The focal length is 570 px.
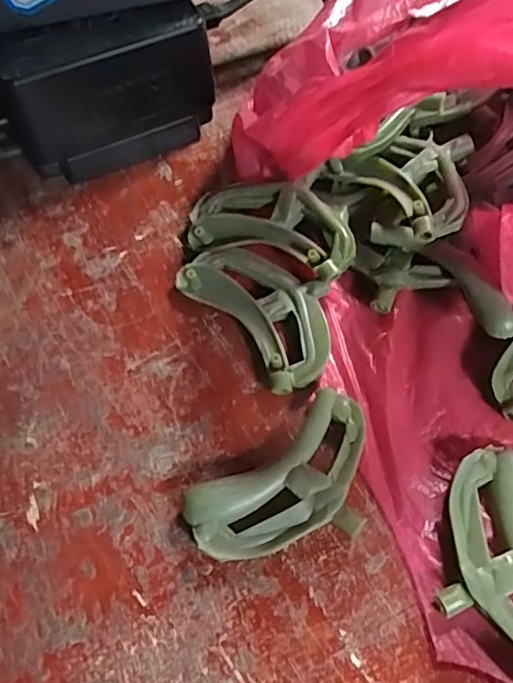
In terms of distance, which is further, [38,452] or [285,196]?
[285,196]

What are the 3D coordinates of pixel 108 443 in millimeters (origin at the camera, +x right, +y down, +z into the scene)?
(-49, 34, 187)

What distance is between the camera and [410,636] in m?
0.154

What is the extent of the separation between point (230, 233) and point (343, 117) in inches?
2.61

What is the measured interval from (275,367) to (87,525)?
0.078 m

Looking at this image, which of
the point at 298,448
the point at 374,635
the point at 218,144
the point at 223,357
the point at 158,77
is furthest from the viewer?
the point at 218,144

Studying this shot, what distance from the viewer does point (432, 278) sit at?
198mm

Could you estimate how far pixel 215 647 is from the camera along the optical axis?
6.12 inches

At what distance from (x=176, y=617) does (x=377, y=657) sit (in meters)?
0.059

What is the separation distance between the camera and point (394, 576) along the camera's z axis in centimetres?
16.2

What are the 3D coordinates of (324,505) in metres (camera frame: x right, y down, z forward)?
(0.021, 0.050, 0.167)

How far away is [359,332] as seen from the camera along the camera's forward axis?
0.663 feet

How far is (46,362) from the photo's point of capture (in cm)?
20.3

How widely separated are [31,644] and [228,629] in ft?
0.182

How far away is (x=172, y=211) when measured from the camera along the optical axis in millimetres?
236

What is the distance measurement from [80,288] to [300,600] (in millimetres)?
136

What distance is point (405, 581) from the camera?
16.2 cm

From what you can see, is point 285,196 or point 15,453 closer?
point 15,453

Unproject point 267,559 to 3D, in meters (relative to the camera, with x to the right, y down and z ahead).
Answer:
(0.004, 0.066, 0.166)

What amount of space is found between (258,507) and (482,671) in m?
0.078

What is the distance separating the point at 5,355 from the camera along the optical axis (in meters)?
0.205

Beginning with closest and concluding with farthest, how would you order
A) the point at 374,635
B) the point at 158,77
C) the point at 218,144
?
1. the point at 374,635
2. the point at 158,77
3. the point at 218,144

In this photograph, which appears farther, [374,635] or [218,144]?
[218,144]
